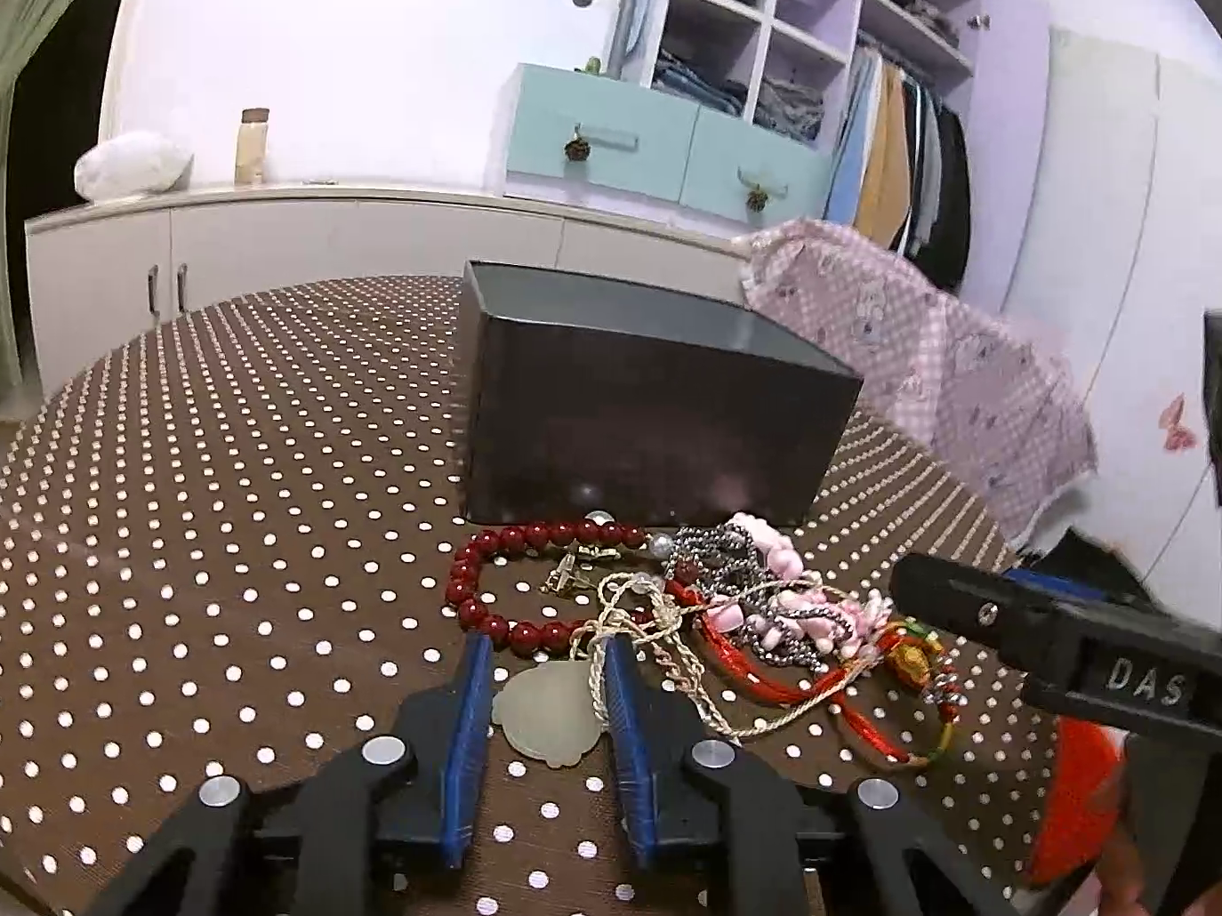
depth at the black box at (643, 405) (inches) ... 6.4
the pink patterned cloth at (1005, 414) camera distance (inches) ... 29.3
